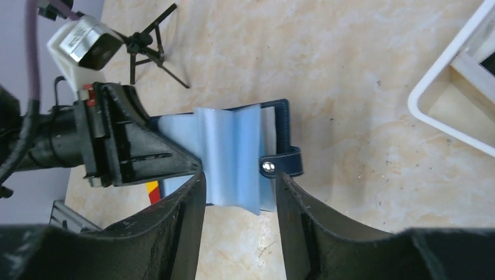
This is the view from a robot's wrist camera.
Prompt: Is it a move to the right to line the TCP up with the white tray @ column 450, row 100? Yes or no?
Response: yes

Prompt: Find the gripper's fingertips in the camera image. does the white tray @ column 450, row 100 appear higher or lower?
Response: higher

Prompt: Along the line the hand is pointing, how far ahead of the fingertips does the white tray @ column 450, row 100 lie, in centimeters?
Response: 9.3 centimeters

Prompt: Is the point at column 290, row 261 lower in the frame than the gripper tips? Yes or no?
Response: yes

